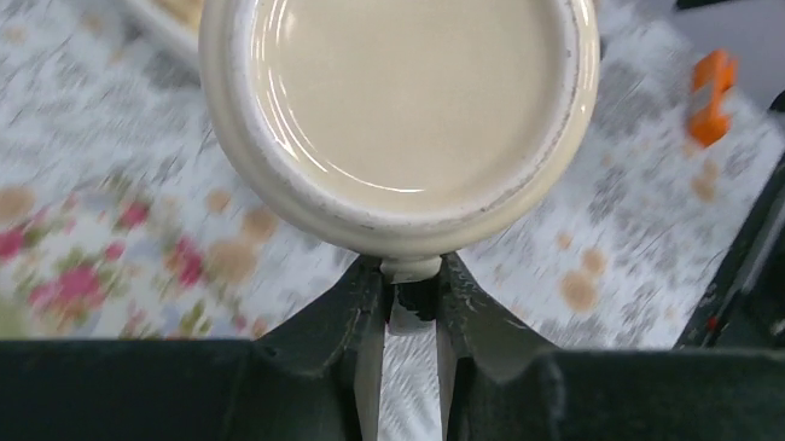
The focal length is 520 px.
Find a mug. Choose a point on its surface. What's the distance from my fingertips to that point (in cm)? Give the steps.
Where the fingertips would meet: pixel (409, 257), depth ≈ 14.9 cm
Mug: pixel (401, 34), depth ≈ 9.6 cm
Ahead = object depth - fingertip depth = 9.6 - 14.9 = -5.3 cm
Right of the fingertips ≈ -0.1 cm
Down from the fingertips ≈ -4.8 cm
Distance = √(ahead² + right² + down²) = √((-5.3)² + (-0.1)² + (-4.8)²) = 7.2 cm
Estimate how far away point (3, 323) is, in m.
0.311
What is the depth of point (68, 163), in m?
0.404
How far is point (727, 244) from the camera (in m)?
0.619
